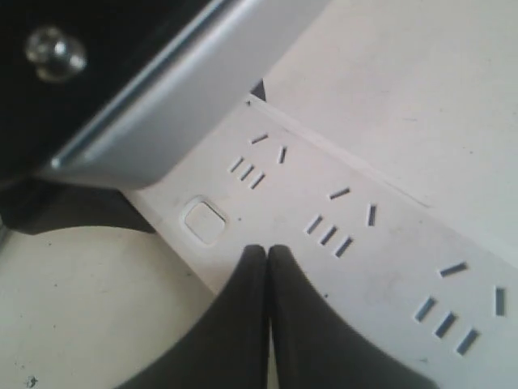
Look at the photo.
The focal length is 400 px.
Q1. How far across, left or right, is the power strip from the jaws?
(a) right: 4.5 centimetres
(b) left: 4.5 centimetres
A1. (a)

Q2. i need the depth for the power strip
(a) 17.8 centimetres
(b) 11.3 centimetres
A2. (b)

